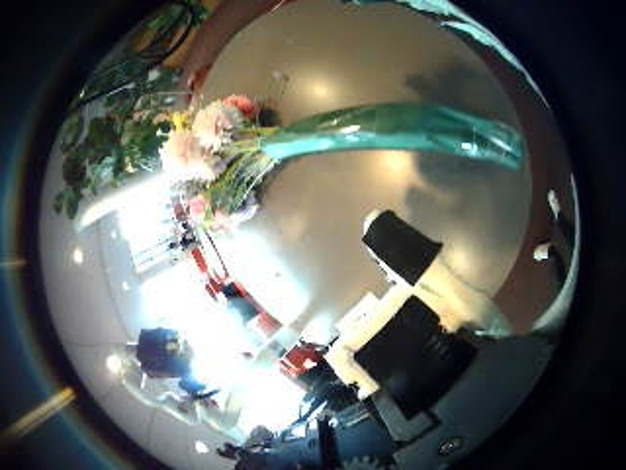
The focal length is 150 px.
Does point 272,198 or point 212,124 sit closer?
point 212,124

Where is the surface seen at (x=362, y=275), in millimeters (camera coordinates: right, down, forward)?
(80, 65, 206)

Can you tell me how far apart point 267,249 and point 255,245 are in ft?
0.16

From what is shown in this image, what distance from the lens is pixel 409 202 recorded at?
0.13 metres

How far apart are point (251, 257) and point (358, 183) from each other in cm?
36.2

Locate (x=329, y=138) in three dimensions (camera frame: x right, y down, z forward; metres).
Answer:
(0.018, -0.083, 0.117)

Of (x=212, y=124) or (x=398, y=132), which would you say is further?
(x=212, y=124)

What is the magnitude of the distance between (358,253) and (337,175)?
10.8 cm

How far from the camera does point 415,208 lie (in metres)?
0.13

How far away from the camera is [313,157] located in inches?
7.04

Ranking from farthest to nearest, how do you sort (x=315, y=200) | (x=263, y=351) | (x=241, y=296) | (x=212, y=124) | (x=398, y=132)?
(x=241, y=296) → (x=263, y=351) → (x=315, y=200) → (x=212, y=124) → (x=398, y=132)

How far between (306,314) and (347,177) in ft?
1.13

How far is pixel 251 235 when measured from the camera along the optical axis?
1.177ft

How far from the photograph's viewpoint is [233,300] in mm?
1086

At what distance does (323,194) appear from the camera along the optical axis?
19.4 cm

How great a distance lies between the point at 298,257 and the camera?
27.9 centimetres

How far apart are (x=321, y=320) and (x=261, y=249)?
0.23 m

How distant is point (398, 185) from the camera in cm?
13.5

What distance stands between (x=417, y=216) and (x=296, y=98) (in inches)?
8.12

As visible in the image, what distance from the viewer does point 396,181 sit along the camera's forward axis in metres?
0.14

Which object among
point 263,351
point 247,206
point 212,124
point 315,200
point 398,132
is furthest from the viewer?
point 263,351

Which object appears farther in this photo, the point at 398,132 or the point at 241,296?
the point at 241,296

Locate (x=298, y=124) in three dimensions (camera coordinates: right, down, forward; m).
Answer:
(-0.010, -0.104, 0.123)
